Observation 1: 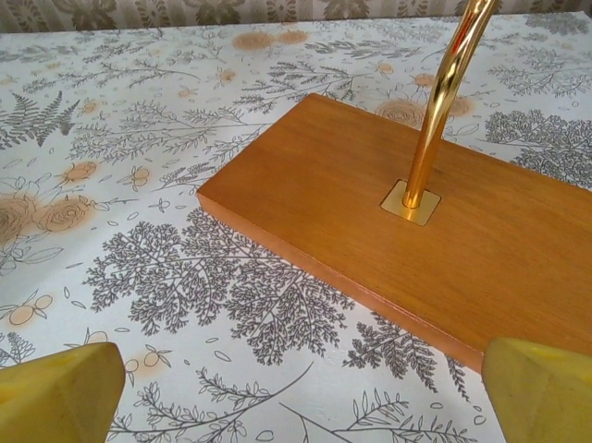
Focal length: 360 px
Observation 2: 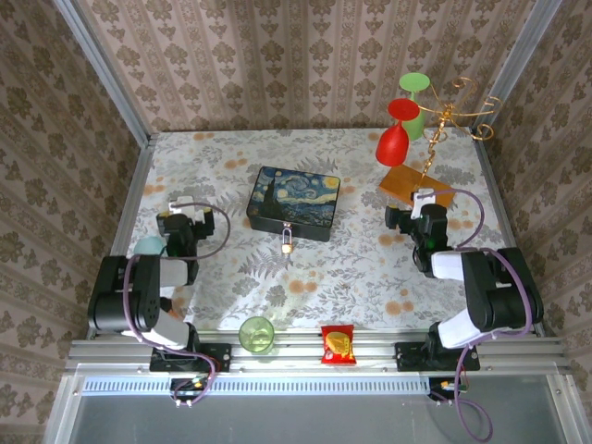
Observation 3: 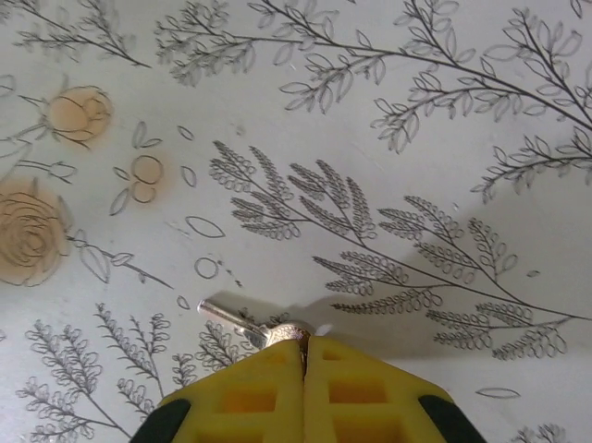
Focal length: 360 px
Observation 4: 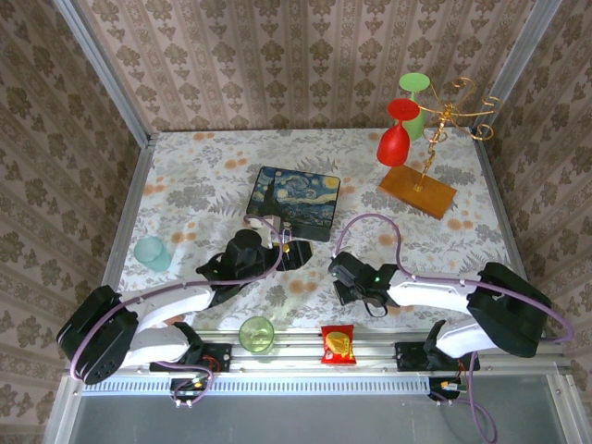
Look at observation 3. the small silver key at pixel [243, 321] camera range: 98 mm
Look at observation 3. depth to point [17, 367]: 101 mm
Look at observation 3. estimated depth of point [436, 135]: 97 mm
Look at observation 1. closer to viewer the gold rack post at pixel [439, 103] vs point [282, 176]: the gold rack post at pixel [439, 103]
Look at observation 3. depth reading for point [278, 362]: 80 mm
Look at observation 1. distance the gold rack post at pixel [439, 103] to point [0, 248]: 251 mm
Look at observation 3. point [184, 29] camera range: 101 mm
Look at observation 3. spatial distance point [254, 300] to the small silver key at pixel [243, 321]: 7 mm
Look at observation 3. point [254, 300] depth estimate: 98 mm
